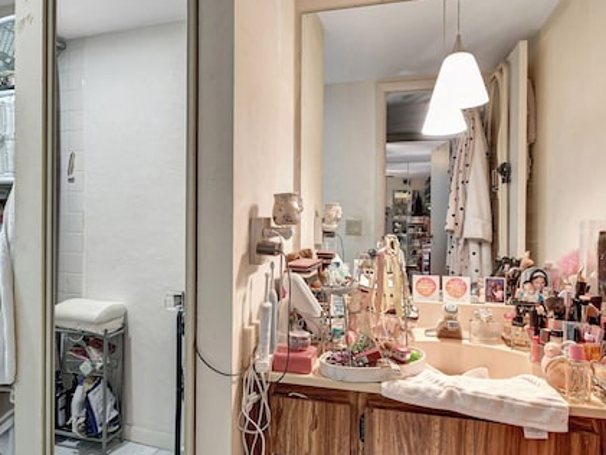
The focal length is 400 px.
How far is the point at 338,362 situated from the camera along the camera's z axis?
4.34 ft

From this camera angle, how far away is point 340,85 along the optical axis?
1844 millimetres

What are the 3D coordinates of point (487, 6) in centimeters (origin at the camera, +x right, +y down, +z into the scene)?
(76, -92, 165)

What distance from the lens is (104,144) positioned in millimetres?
1324

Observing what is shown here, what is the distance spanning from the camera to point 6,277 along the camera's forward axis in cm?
138

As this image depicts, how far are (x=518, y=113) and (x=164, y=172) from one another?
57.1 inches

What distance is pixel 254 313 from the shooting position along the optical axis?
1394 millimetres

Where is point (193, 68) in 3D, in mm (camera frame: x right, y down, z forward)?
(-343, -497, 1203)

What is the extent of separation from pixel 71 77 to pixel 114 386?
109cm

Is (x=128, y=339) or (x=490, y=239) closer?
(x=128, y=339)

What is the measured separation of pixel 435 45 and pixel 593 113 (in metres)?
0.68

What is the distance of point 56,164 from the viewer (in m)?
1.37

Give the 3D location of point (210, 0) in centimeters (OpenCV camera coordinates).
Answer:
(-28, -70, 117)

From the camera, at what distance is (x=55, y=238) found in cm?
138

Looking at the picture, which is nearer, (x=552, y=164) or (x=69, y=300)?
(x=69, y=300)

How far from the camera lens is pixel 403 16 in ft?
5.68

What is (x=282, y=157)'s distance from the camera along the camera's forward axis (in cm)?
169

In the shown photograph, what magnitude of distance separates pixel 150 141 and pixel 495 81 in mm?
1424

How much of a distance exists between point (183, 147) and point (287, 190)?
1.97ft

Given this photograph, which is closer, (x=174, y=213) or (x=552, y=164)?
(x=174, y=213)

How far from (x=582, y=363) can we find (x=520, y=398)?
232mm
